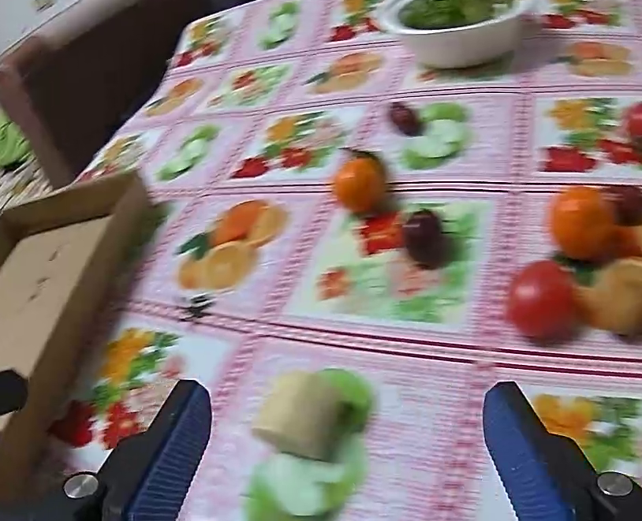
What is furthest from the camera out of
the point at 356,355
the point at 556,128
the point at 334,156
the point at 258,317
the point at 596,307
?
the point at 334,156

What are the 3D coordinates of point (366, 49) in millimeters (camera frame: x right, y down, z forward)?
(48, -230, 494)

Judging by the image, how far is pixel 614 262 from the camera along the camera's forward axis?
0.21 metres

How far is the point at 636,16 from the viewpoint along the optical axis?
1.247 ft

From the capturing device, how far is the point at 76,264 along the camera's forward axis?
1.221 feet

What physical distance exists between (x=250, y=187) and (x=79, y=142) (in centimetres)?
127.8

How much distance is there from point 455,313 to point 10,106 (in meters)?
1.52

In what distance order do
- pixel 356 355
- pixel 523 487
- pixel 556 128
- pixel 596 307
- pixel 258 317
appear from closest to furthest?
pixel 523 487 → pixel 596 307 → pixel 356 355 → pixel 258 317 → pixel 556 128

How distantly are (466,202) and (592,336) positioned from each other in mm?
119

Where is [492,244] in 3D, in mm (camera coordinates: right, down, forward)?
(92, -9, 251)

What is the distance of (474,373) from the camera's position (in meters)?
0.20

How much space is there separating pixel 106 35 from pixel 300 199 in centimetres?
144.9

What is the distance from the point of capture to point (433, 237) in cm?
24.8

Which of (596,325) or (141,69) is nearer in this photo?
(596,325)

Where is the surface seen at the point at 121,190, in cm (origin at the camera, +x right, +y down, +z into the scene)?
(-17.5, -6.1, 39.9)

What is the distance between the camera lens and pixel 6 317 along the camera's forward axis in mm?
351

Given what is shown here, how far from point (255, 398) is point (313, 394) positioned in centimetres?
4.9

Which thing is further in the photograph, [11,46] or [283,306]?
[11,46]

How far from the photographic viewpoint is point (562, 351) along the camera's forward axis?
0.19 m

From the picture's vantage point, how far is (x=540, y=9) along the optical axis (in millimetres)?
431

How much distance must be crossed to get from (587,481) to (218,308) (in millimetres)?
242

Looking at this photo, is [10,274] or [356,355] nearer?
[356,355]

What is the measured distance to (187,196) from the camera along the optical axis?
1.315 ft
